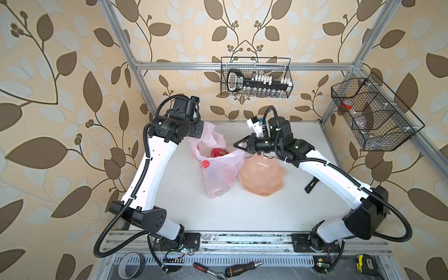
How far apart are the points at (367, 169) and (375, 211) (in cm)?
58.1
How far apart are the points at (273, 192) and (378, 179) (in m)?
0.492
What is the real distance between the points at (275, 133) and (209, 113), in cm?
73.2
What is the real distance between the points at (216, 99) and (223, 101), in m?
0.047
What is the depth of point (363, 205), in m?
0.408
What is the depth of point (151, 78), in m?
1.010
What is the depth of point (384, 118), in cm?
72.8
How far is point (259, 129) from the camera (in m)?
0.675
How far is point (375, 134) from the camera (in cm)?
75.6
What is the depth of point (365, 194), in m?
0.428
